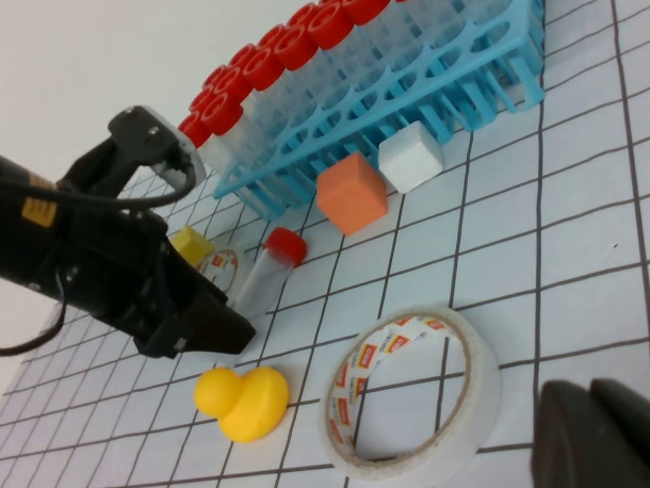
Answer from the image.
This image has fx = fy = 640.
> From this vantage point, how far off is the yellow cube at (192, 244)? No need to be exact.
~525 millimeters
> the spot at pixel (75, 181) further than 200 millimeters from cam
Yes
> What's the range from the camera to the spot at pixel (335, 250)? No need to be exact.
~440 millimeters
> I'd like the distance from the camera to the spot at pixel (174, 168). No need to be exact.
~336 millimeters
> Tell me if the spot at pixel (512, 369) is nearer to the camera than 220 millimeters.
No
